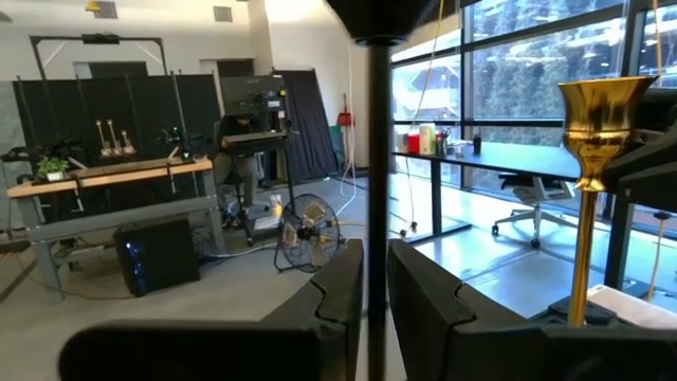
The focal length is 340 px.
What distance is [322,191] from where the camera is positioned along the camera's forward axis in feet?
15.697

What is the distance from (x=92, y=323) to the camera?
2.089 metres

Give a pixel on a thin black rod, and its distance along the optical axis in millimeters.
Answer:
(376, 159), 95 millimeters

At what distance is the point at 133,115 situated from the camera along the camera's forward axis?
393.1 centimetres

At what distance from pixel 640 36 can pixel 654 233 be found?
146.1 cm

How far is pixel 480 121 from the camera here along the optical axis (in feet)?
12.411

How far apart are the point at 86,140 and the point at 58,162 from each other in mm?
664

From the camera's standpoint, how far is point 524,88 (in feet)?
10.843

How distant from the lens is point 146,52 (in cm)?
390.0

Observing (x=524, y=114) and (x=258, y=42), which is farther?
(x=258, y=42)

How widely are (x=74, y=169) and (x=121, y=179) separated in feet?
1.690

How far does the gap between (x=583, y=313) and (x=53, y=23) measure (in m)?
5.241

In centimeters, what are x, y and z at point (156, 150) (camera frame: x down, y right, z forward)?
(-37.8, -162.9, 298.7)

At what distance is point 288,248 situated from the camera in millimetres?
2453

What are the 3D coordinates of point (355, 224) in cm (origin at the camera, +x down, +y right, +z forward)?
(30.6, 14.1, 339.1)

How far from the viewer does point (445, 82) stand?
4.124 metres

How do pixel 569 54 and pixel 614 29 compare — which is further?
pixel 569 54

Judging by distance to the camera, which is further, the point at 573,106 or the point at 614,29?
the point at 614,29
